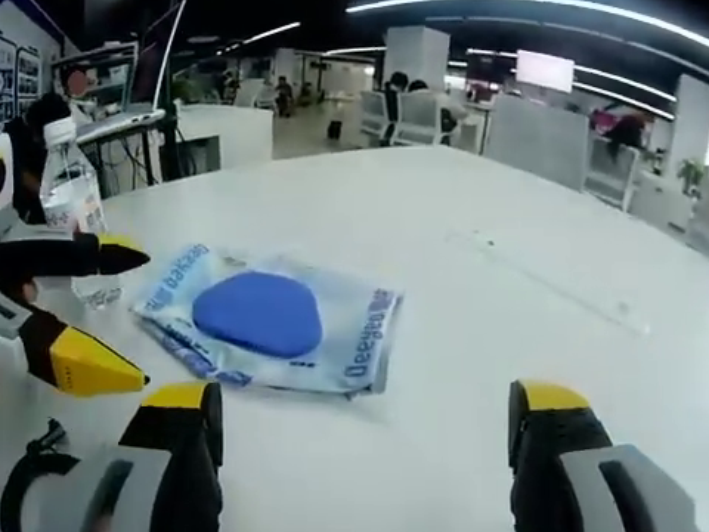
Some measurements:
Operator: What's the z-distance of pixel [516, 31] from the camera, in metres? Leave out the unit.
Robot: 3.508
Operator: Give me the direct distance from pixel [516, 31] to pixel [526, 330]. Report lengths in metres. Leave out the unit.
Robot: 5.590
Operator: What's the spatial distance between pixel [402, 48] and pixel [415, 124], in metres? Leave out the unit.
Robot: 2.874
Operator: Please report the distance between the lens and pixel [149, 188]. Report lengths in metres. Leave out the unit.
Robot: 0.512
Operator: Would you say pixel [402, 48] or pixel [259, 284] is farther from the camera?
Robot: pixel [402, 48]
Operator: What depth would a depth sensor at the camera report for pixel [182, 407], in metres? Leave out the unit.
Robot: 0.084
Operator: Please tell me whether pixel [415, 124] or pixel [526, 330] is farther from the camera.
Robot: pixel [415, 124]
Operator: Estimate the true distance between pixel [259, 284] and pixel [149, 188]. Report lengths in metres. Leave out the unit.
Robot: 0.448
